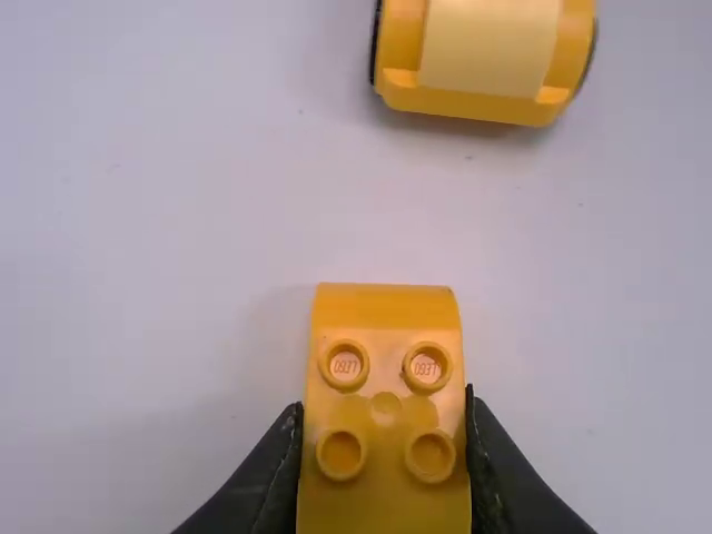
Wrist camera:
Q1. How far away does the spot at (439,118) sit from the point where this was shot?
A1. 13.9 centimeters

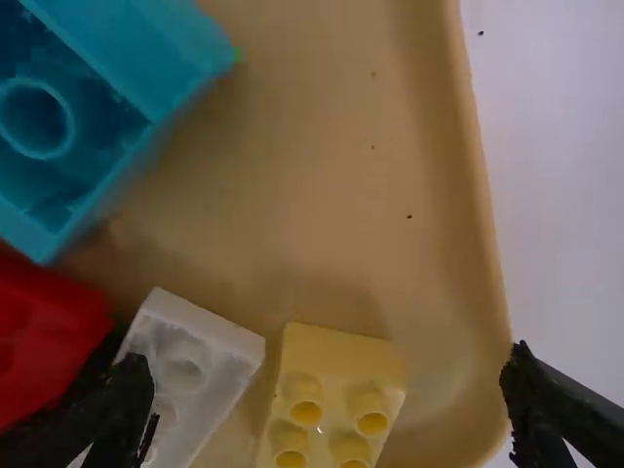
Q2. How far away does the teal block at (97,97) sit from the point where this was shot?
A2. 6.7 centimeters

